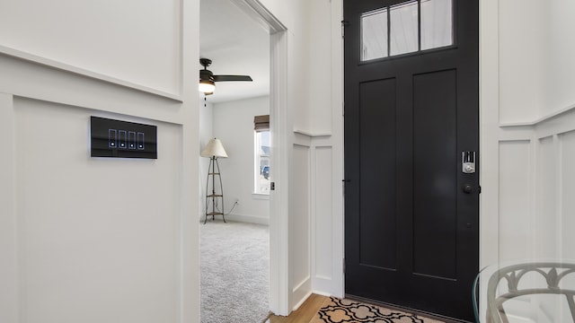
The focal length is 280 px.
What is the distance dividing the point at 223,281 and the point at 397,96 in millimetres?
2211

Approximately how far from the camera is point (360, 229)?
86.8 inches

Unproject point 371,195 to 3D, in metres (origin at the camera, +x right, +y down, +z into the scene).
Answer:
(0.66, 0.26, 2.17)

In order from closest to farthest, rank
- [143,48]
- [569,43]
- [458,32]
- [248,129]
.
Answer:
[143,48], [569,43], [458,32], [248,129]

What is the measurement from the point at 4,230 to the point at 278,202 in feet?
4.89

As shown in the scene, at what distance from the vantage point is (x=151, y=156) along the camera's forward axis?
100cm

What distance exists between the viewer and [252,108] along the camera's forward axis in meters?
5.36

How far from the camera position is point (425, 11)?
79.2 inches

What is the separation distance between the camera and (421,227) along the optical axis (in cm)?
200

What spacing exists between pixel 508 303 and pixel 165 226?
1.30m

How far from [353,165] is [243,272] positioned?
158 centimetres

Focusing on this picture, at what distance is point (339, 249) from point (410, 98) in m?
1.29

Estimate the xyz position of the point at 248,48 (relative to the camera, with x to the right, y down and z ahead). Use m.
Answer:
(-0.46, -1.32, 3.26)

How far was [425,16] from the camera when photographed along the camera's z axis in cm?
201

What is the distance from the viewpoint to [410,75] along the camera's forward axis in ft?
6.72

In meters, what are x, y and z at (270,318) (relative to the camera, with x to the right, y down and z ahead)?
(-0.12, 1.10, 1.95)

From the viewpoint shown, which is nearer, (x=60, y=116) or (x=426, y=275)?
(x=60, y=116)

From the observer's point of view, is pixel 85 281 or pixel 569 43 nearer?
pixel 85 281

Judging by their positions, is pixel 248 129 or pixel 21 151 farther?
pixel 248 129

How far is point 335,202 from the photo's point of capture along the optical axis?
226cm

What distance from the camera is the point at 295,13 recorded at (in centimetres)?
213

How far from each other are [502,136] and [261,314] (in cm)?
203

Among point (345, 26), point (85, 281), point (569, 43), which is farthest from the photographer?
point (345, 26)
